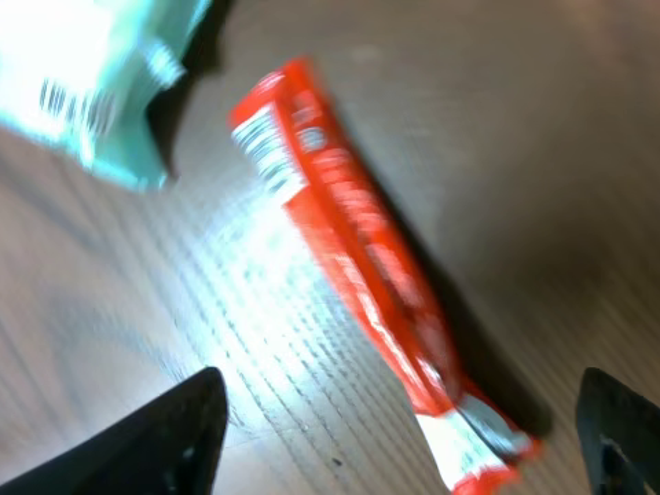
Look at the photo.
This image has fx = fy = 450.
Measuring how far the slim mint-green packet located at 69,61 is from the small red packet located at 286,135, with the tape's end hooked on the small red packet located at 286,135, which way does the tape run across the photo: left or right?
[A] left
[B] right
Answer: A
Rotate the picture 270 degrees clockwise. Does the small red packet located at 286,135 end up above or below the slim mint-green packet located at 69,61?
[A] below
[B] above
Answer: B
